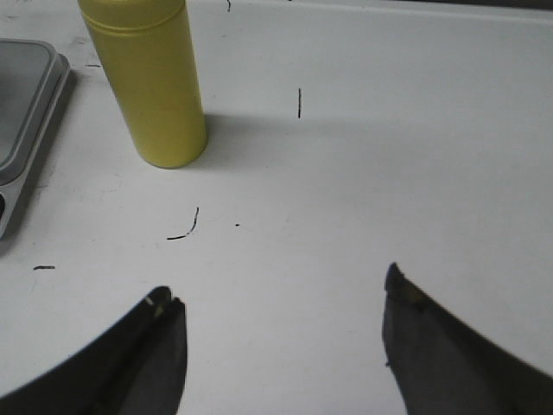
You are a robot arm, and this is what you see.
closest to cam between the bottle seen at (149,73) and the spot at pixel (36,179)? The bottle seen at (149,73).
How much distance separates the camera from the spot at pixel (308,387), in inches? 11.3 in.
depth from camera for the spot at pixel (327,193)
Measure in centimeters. 36.7 cm.
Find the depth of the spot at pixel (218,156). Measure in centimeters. 38.2 cm.
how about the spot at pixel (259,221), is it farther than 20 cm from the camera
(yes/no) Yes.
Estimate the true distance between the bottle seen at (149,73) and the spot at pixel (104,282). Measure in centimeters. 15.7 cm.
